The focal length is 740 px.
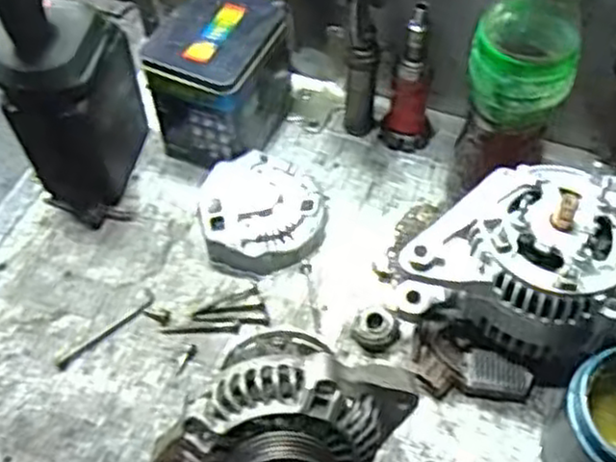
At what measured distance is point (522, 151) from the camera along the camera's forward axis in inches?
23.58

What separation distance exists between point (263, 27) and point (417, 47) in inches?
5.44

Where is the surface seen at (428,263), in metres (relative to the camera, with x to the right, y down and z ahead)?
(0.086, 0.022, 0.516)

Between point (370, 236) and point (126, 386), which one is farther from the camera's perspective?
point (370, 236)

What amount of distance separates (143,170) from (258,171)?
0.123 metres

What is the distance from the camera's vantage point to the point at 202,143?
0.684 m

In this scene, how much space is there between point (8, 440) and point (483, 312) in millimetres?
367

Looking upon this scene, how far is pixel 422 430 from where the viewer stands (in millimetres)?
561

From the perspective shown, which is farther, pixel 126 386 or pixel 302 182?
pixel 302 182

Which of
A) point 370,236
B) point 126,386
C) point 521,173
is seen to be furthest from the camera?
point 370,236

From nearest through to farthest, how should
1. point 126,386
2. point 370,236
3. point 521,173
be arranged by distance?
point 521,173 → point 126,386 → point 370,236

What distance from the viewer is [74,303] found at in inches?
25.22

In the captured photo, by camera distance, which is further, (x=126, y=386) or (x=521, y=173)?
(x=126, y=386)

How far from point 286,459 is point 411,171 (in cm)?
34.2

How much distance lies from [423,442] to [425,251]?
0.485 ft

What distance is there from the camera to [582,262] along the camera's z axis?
1.590 ft

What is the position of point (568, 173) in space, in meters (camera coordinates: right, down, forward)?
(0.192, -0.043, 0.532)

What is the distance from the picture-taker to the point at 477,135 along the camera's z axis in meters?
0.604

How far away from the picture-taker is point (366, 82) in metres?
0.699

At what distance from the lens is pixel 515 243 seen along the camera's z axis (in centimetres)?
49.9

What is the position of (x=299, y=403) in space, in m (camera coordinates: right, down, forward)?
(-0.004, 0.105, 0.457)

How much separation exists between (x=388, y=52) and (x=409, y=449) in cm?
36.4

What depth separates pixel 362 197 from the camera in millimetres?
692
